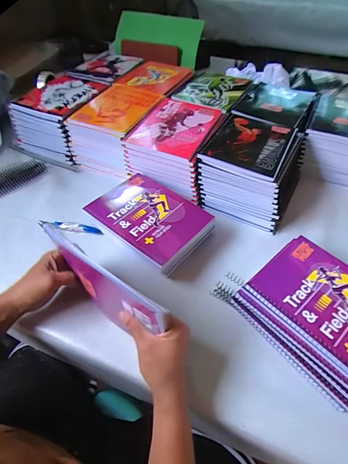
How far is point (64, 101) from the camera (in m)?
0.68
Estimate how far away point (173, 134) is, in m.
0.59
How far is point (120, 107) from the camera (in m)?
0.64
